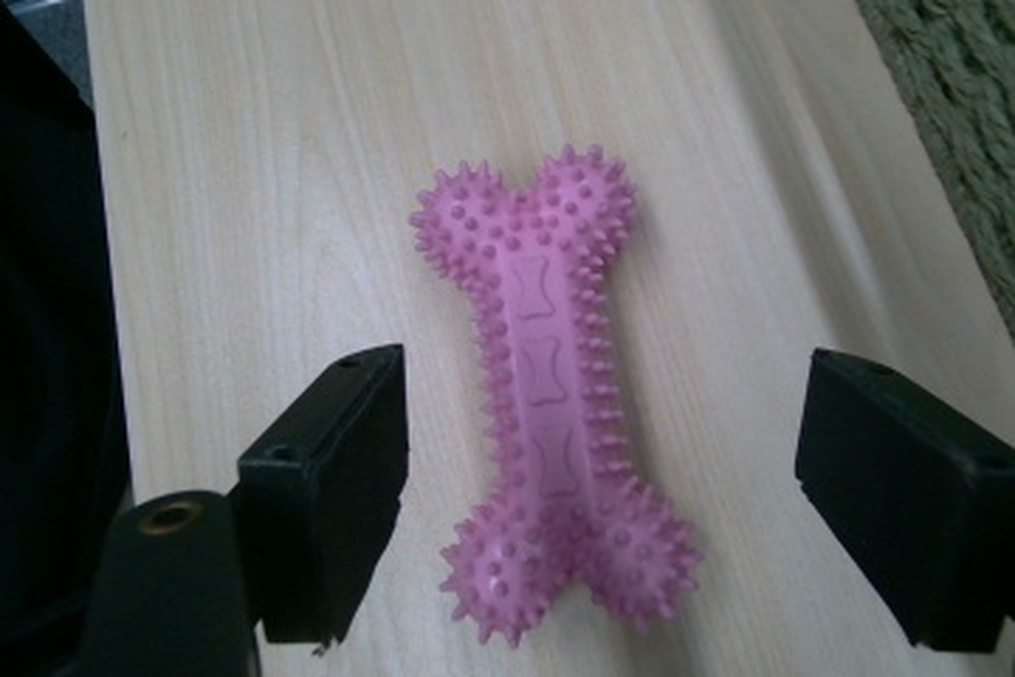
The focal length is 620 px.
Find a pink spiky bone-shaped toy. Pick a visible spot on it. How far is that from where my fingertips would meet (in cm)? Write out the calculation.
Where the fingertips would meet: at (591, 374), depth ≈ 11.2 cm
Pink spiky bone-shaped toy: at (570, 523), depth ≈ 13.4 cm
Forward = object depth - fingertip depth = 13.4 - 11.2 = 2.2 cm
Right of the fingertips ≈ -0.3 cm
Down from the fingertips ≈ 3.4 cm
Straight-line distance = √(forward² + right² + down²) = √(2.2² + (-0.3)² + 3.4²) = 4.1 cm
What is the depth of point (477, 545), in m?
0.14
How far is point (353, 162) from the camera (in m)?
0.19
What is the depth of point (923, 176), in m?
0.17
